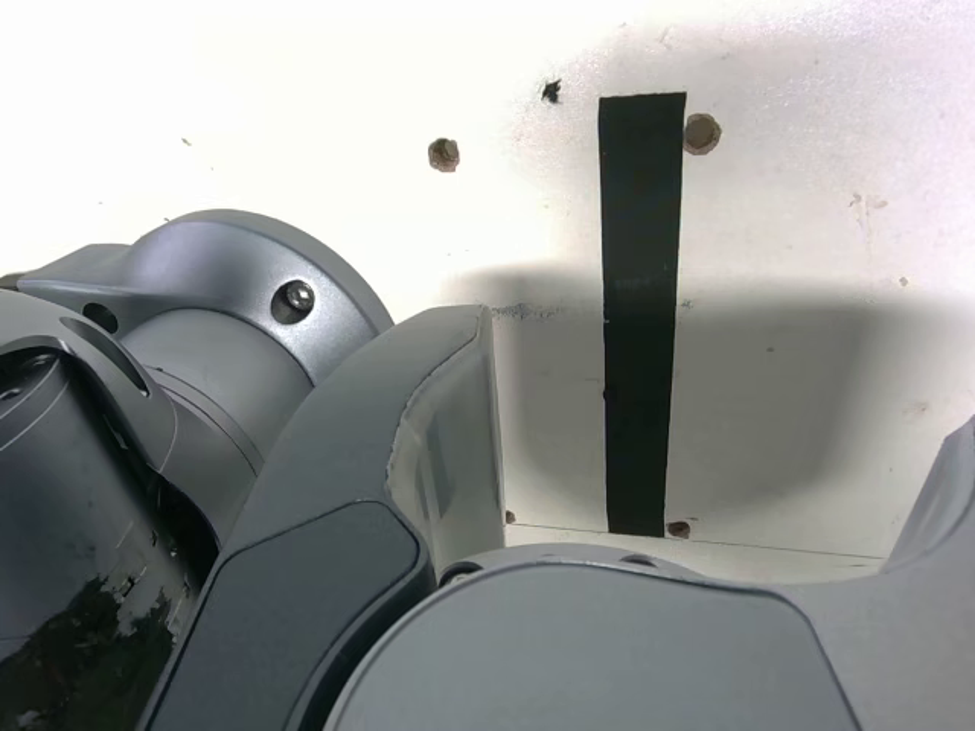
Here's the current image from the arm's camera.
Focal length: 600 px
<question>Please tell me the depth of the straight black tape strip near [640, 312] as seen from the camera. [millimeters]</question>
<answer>170</answer>
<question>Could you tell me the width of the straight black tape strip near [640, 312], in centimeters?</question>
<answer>2.0</answer>
